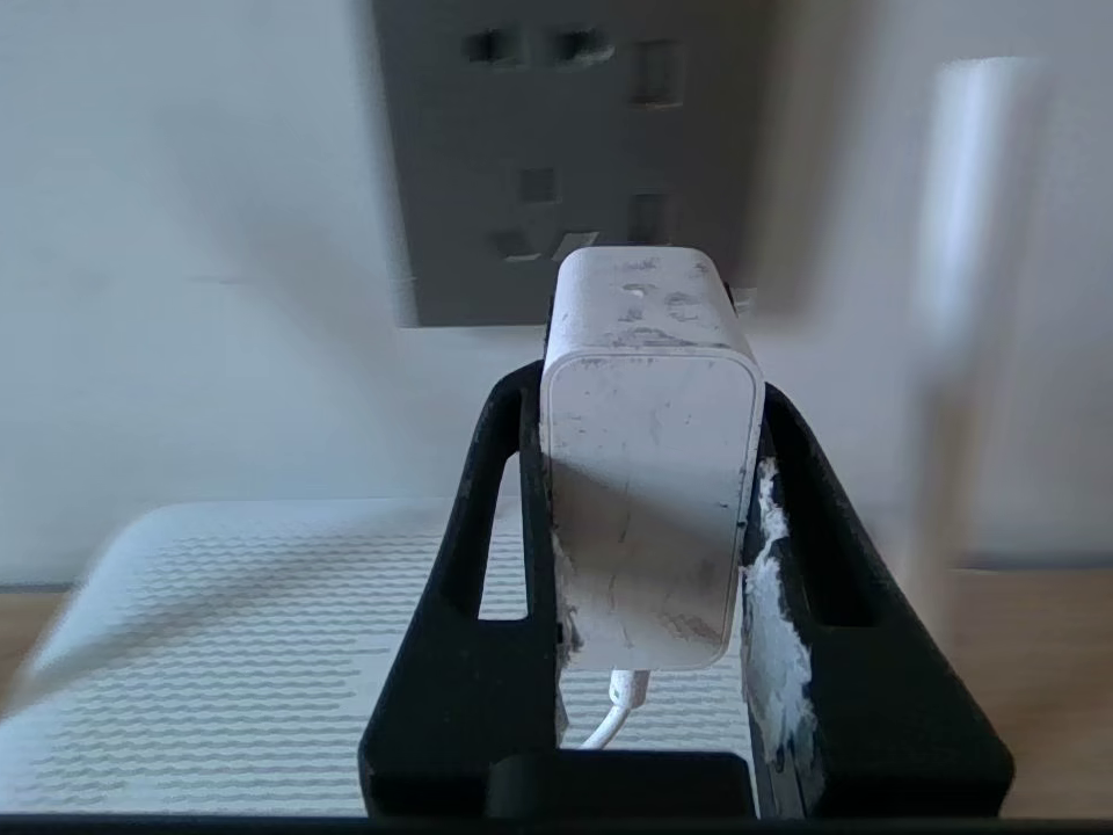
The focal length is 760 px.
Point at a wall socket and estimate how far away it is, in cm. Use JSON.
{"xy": [572, 152], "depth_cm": 16.7}
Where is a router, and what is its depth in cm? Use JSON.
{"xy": [213, 648], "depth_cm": 21.8}
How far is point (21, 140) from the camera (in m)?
0.17
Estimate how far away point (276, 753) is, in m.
0.19
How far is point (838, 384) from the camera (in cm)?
22.1
